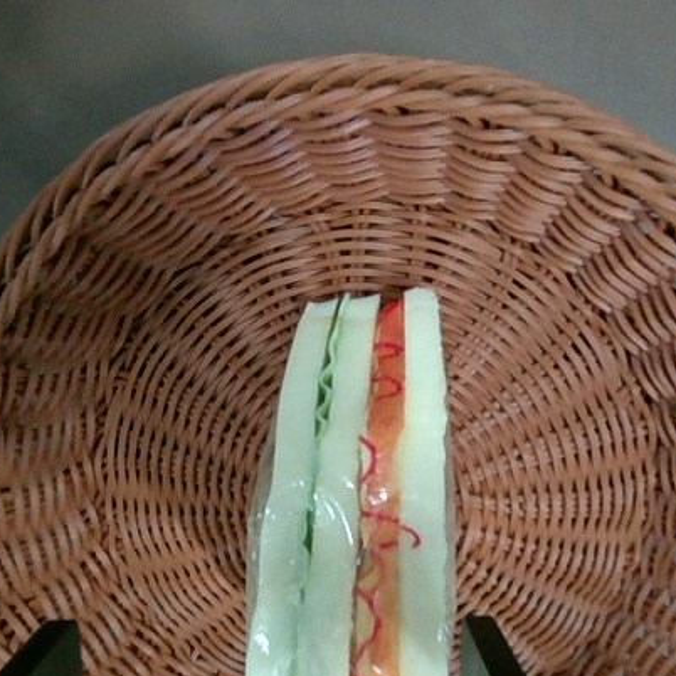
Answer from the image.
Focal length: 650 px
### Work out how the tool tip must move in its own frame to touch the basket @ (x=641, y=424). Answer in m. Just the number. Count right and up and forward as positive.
0.118, 0.035, 0.082

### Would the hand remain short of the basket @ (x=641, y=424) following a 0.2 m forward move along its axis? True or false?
False

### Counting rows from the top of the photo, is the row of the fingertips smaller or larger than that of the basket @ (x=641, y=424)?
Larger

